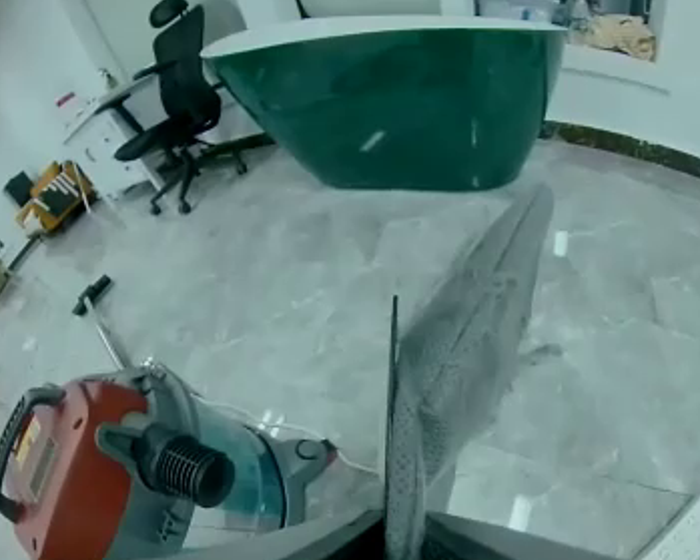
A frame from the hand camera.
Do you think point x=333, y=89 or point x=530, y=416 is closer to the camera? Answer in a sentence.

Point x=530, y=416 is nearer.

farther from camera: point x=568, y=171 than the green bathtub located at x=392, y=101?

Yes.

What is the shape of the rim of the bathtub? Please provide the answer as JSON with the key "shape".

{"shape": "oval"}

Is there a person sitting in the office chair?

No, the chair is empty.

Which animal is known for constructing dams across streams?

The beaver is known for constructing dams across streams.

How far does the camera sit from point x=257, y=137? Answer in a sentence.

It's 81.0 inches away.

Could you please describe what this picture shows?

The picture shows a room with a glossy tiled floor, containing a bathtub, a black office chair beside a white desk, and a vacuum cleaner in the foreground, with a grey, translucent object near the gripper.

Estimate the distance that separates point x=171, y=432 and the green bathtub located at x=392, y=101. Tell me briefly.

Around 38.0 inches, point to point.

